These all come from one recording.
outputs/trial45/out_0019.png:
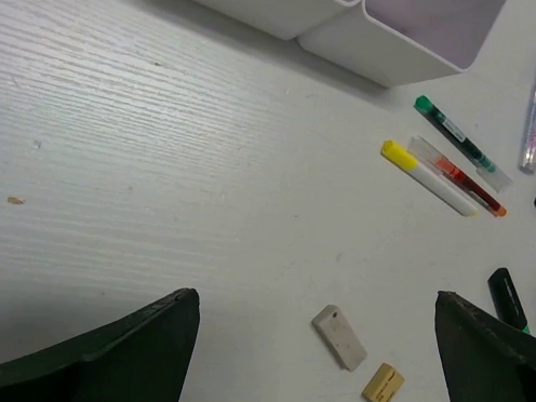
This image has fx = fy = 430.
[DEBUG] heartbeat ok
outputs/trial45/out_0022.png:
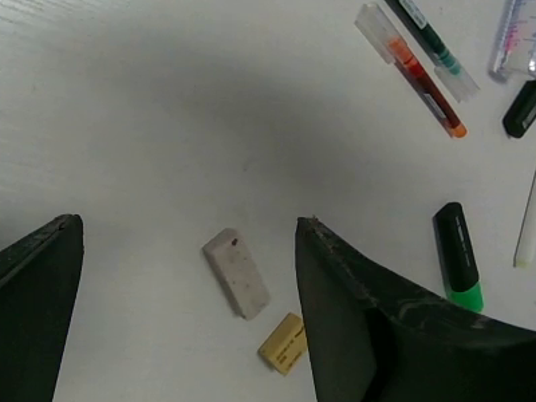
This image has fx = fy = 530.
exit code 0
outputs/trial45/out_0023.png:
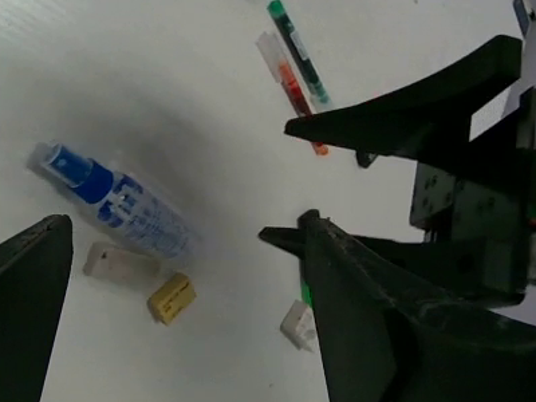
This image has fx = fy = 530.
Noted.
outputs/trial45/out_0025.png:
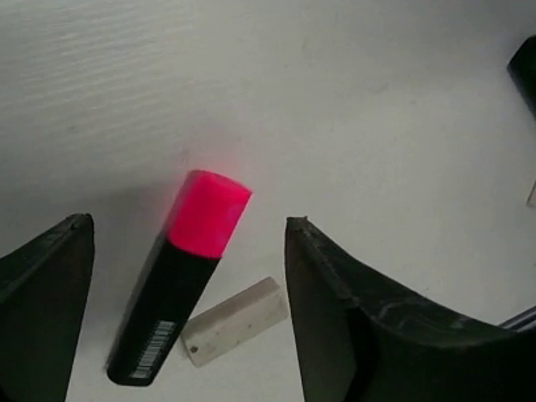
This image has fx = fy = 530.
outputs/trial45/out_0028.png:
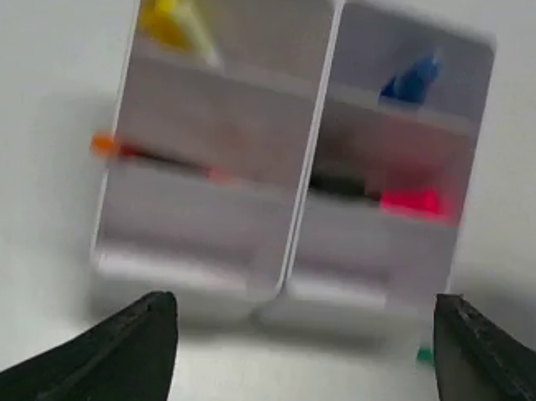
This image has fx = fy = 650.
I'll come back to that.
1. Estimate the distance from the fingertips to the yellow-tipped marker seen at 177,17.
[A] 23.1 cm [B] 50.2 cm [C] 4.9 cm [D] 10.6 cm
[A] 23.1 cm
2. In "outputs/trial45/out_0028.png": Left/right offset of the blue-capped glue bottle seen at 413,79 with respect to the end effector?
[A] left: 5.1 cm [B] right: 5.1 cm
[B] right: 5.1 cm
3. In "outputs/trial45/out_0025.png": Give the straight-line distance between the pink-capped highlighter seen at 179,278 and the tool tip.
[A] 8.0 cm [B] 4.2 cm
[A] 8.0 cm
